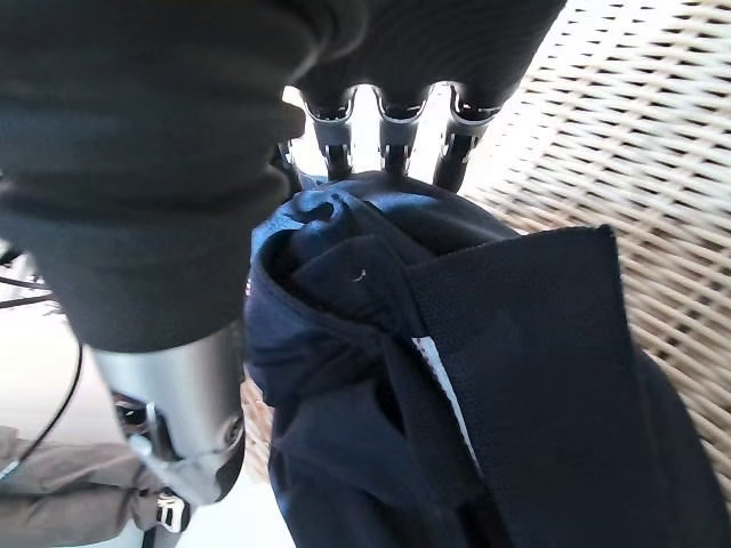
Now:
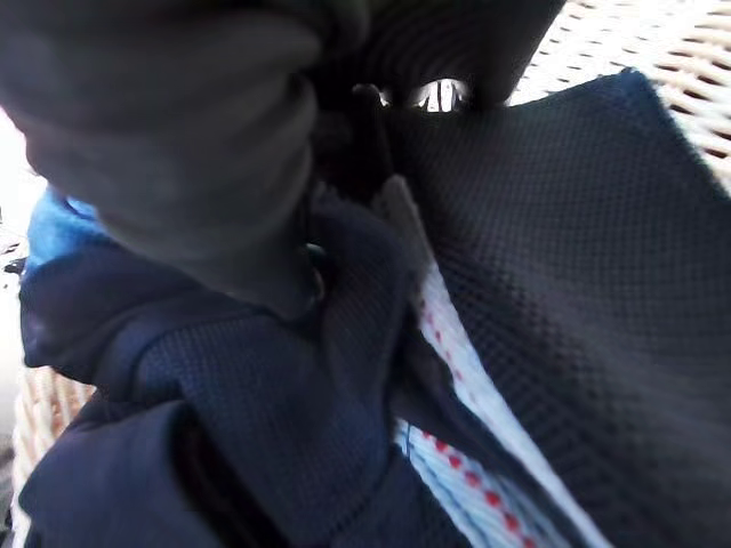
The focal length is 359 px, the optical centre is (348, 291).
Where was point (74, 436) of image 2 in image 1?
[280, 440]
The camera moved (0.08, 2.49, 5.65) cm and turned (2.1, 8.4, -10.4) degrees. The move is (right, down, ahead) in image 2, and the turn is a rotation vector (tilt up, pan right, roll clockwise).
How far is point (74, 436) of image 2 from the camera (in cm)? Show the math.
Same point in image 1: (280, 440)
Lens distortion: small
Without the rotation = (280, 440) rotated by (-2.1, -8.4, 10.4) degrees = (193, 442)
Shift in x = 193 - 74 = 119 px
Pixels from centre = 193 - 348 = -155 px
Depth = (focal length · move right - pixels from centre · move ahead) / shift = (359 · 0.08 - (-155) · 5.65) / 119 = (28.72 - (-875.75)) / 119 = 904.47 / 119 = 7.6 cm
